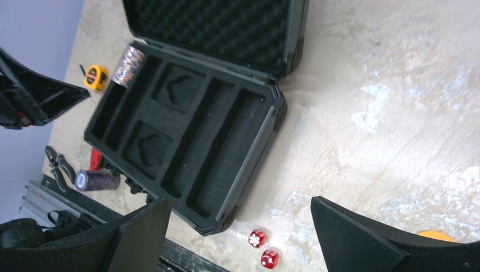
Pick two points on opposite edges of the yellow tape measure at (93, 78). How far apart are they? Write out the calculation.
True span ≈ 6.0 cm
Endpoints: (93, 64), (93, 89)
Span in the image = 89 − 64 = 25 px
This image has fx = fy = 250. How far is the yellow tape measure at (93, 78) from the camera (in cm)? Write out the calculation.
Distance from the camera = focal length × true span ÷ span in the image = 250 × 6.0 ÷ 25 = 60.0 cm
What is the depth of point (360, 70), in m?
0.311
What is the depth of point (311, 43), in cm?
34.7
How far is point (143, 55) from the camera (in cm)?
43.6
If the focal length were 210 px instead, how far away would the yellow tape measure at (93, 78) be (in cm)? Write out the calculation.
Distance from the camera = focal length × true span ÷ span in the image = 210 × 6.0 ÷ 25 = 50.4 cm
